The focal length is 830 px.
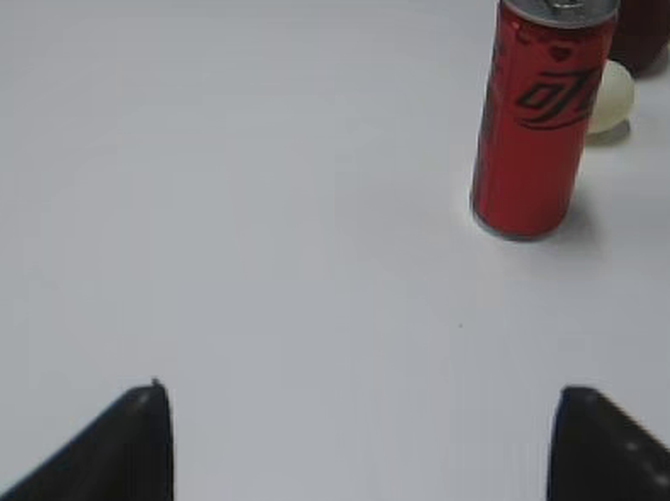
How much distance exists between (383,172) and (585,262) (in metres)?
0.125

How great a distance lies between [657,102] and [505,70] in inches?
7.64

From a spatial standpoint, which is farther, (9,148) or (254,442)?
(9,148)

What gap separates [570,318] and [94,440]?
338 millimetres

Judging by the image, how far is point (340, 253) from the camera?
43.8cm

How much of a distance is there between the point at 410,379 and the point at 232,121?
0.218m

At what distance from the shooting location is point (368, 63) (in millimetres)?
560

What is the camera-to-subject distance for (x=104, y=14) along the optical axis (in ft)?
1.986

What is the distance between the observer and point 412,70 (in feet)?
1.820

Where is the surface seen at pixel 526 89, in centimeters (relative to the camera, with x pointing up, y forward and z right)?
(7.3, 37.5, 8.7)

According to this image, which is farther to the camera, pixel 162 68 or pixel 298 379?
pixel 162 68

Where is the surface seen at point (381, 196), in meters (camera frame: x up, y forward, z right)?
(0.031, 0.470, 0.026)

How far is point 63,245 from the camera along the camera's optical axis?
0.445m

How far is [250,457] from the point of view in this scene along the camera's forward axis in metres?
0.354

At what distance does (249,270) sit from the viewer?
43.0 cm

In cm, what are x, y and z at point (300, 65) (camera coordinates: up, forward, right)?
(12.5, 55.9, -2.3)

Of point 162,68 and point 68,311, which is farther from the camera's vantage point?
point 162,68

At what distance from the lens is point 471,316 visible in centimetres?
40.7

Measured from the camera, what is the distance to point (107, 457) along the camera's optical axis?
9.6 cm

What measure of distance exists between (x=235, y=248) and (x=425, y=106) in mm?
166

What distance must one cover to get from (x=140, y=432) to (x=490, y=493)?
0.265 metres
